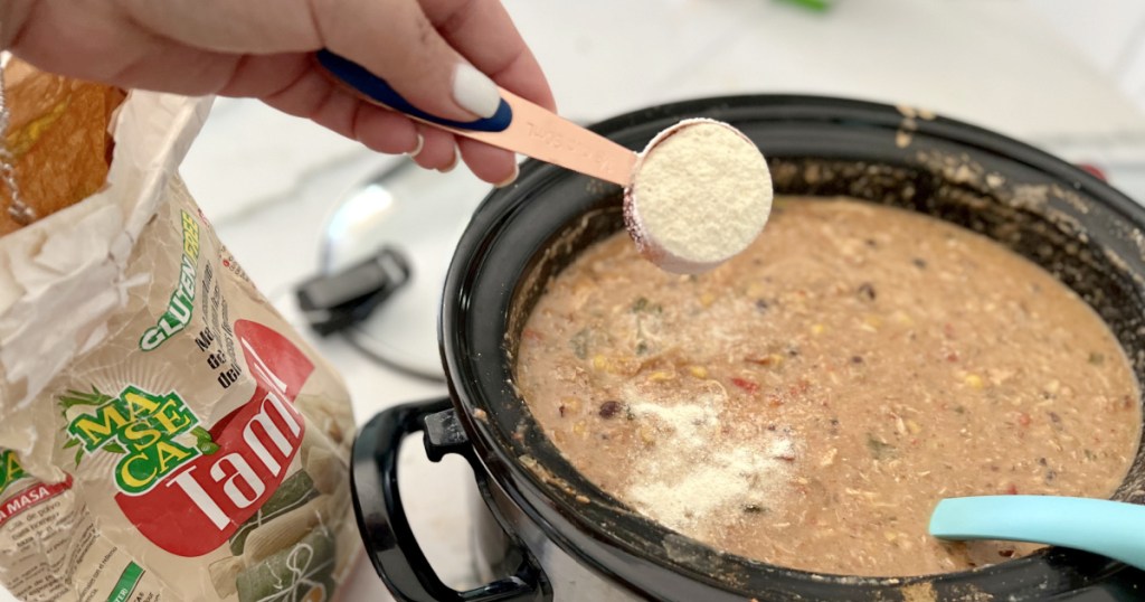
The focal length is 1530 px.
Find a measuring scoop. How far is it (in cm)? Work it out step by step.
Position in the image: (615, 165)
Endpoints: (316, 54), (763, 226)
Apparent size = √((763 - 316)² + (226 - 54)²) = 479 px
Real size ≈ 15.2 cm
Distance from the camera = focal length · real size / apparent size = 1530 · 15.2 / 479 = 48.6 cm
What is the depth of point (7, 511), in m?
0.429
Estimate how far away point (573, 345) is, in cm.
53.1
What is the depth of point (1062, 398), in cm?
52.8
